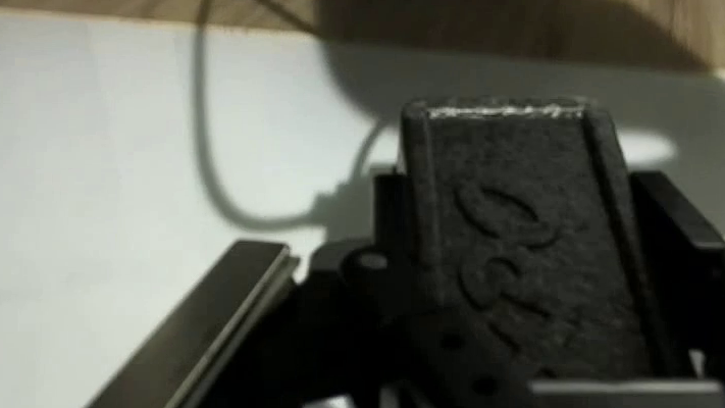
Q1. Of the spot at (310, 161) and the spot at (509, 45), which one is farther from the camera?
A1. The spot at (509, 45).

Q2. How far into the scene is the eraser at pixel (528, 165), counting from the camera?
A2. 16.3 centimeters.

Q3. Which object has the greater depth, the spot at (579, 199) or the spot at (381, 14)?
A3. The spot at (381, 14).

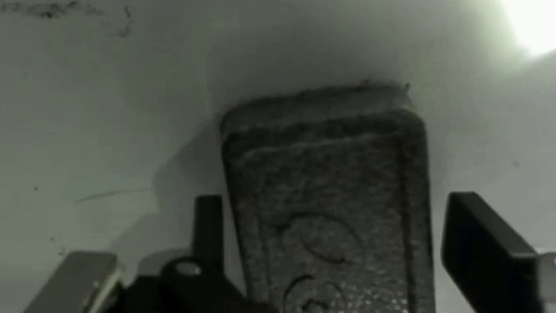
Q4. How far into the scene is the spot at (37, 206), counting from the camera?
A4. 19.1 centimeters.

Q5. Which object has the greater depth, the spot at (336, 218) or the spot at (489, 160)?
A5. The spot at (489, 160).

